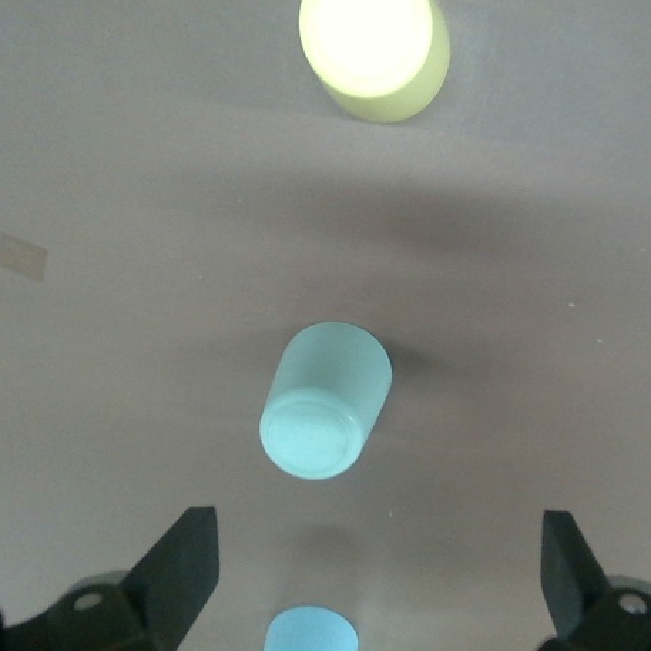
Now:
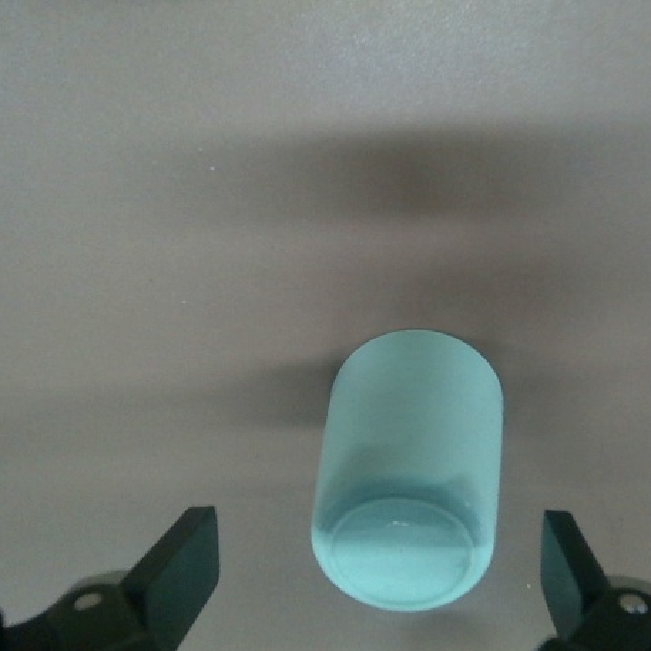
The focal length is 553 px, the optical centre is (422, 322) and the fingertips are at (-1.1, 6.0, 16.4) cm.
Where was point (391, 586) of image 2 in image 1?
[299, 458]
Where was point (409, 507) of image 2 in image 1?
[320, 410]
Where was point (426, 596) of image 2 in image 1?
[318, 468]
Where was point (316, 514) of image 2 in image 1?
[265, 404]
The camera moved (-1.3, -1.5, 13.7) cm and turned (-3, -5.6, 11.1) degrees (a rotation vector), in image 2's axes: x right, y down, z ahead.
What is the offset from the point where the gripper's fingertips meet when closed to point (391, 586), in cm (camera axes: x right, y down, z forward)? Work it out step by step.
Match in image 1: (299, 458)
Lens distortion: small
Corrected for the turn = (299, 458) rotated by (3, 5.6, -11.1) degrees = (380, 441)
Disparity in y = 441 - 586 = -145 px
Pixels from centre = 441 - 322 = 119 px
Depth = (focal length * move down - pixels from centre * move ahead) / disparity = (553 * (-1.5) - 119 * 13.7) / (-145) = (-829.5 - 1630.3) / (-145) = -2459.8 / (-145) = 17.0 cm
Right of the camera = (x - centre x) * depth / focal length = (391 - 422) * 17.0 / 553 = -1.0 cm
Down from the camera = (y - centre y) * depth / focal length = (586 - 322) * 17.0 / 553 = 8.1 cm
From the fingertips = (right, down, depth) - fingertips = (-1.0, 8.1, 17.0) - (-1.1, 6.0, 16.4) = (0.1, 2.1, 0.6) cm
If I closed now, would that point be between the fingertips? no
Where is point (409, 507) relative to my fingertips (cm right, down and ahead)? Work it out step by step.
Match in image 1: (320, 410)
Lens distortion: small
Corrected for the turn = (320, 410) rotated by (3, 5.6, -11.1) degrees = (391, 392)
Disparity in y = 392 - 507 = -115 px
Pixels from centre = 392 - 322 = 70 px
Depth = (focal length * move down - pixels from centre * move ahead) / disparity = (553 * (-1.5) - 70 * 13.7) / (-115) = (-829.5 - 959) / (-115) = -1788.5 / (-115) = 15.6 cm
Right of the camera = (x - centre x) * depth / focal length = (409 - 422) * 15.6 / 553 = -0.4 cm
Down from the camera = (y - centre y) * depth / focal length = (507 - 322) * 15.6 / 553 = 5.2 cm
From the fingertips = (right, down, depth) - fingertips = (-0.4, 5.2, 15.6) - (-1.1, 6.0, 16.4) = (0.7, -0.8, -0.8) cm
If I closed now, would that point be between the fingertips? yes
